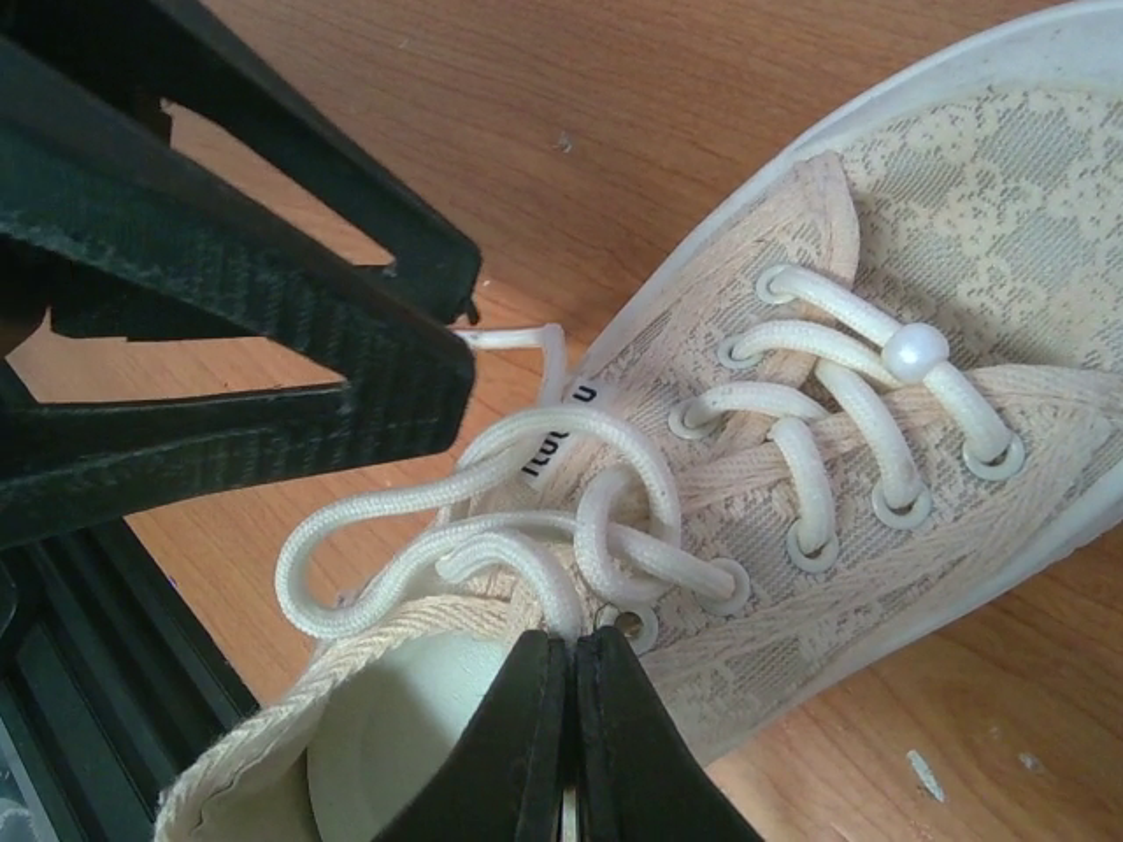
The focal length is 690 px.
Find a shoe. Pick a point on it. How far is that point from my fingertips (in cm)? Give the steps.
Where the fingertips would meet: pixel (569, 663), depth ≈ 9.5 cm
Shoe: pixel (844, 425), depth ≈ 11.1 cm
Ahead = object depth − fingertip depth = 11.1 − 9.5 = 1.6 cm
Right of the fingertips ≈ 4.5 cm
Down from the fingertips ≈ -3.3 cm
Distance = √(ahead² + right² + down²) = √(1.6² + 4.5² + (-3.3)²) = 5.8 cm
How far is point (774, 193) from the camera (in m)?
0.135
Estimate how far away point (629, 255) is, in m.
0.199
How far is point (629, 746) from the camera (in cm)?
6.1
